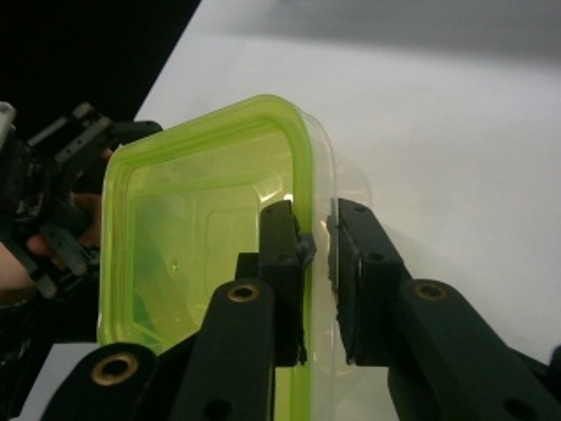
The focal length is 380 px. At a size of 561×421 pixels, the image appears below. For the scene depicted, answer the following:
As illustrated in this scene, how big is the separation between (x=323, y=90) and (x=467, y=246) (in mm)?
143

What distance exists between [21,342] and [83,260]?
199 millimetres

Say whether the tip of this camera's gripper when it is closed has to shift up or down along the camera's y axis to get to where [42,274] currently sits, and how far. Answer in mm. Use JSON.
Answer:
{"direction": "down", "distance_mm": 36}

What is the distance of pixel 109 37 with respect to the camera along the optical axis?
956 millimetres

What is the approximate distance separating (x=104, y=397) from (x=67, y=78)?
1112 mm

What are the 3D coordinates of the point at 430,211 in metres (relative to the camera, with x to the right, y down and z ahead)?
(0.066, 0.000, 0.168)

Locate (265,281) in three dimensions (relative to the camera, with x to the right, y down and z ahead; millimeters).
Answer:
(-3, 14, 77)

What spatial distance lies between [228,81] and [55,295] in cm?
22.6

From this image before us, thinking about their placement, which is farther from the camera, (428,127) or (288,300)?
(428,127)

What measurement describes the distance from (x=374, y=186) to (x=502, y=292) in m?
0.078

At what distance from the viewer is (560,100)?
145mm

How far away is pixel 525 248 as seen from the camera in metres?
0.137

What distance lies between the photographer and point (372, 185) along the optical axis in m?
0.195

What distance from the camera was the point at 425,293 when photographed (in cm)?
7.2

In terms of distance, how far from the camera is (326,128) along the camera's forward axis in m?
0.234

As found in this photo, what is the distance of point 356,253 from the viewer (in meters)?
0.081

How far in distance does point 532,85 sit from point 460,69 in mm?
36

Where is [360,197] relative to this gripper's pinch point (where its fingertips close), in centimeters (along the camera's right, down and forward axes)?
(3.3, -1.3, 8.6)

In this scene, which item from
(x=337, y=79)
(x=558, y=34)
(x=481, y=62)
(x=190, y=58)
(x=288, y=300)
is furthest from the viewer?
(x=190, y=58)

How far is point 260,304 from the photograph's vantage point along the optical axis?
0.068m

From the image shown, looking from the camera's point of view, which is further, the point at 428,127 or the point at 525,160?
the point at 428,127

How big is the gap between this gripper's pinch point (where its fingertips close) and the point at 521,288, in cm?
8.2

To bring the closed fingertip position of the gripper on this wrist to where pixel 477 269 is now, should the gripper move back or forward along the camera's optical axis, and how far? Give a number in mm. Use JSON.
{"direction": "forward", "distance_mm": 34}

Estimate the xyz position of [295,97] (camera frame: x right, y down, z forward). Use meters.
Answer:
(0.011, -0.080, 0.269)

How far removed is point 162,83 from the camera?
1.583 feet

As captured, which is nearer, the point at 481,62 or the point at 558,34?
the point at 558,34

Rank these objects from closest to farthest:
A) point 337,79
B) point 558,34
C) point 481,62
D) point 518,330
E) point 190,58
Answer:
1. point 518,330
2. point 558,34
3. point 481,62
4. point 337,79
5. point 190,58
